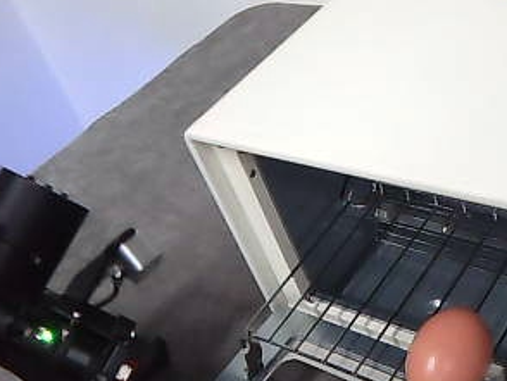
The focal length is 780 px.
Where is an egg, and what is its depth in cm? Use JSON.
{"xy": [450, 357], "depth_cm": 44.0}
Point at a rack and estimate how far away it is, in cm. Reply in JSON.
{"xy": [504, 292], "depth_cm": 54.4}
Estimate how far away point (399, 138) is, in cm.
40.7
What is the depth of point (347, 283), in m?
0.584
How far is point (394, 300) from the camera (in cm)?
56.0
